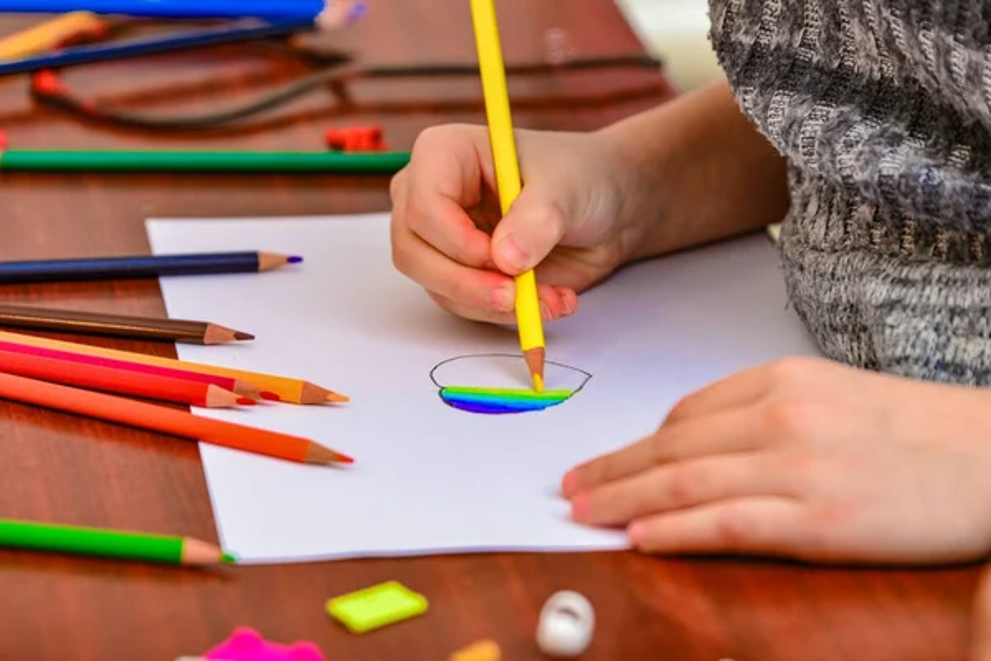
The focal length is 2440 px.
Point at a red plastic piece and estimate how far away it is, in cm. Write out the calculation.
Position in the image: (355, 139)
Opposite edges: (324, 137), (382, 139)
Apparent size = sqrt((382 - 324)**2 + (139 - 137)**2) = 58 px
Physical size ~ 2.3 cm
Distance from the camera = focal length * physical size / apparent size = 2440 * 2.3 / 58 = 96.8 cm
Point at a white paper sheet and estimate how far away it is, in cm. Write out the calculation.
Position in the image: (405, 408)
Opposite edges: (202, 413), (811, 354)
Apparent size = sqrt((811 - 202)**2 + (413 - 354)**2) = 612 px
Physical size ~ 19.7 cm
Distance from the camera = focal length * physical size / apparent size = 2440 * 19.7 / 612 = 78.5 cm
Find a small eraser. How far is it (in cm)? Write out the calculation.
Position in the image: (377, 607)
Opposite edges: (327, 612), (425, 600)
Apparent size = sqrt((425 - 327)**2 + (612 - 600)**2) = 99 px
Physical size ~ 2.6 cm
Distance from the camera = focal length * physical size / apparent size = 2440 * 2.6 / 99 = 64.1 cm
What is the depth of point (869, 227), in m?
0.79
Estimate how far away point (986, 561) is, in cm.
68.2
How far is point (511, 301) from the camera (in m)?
0.79
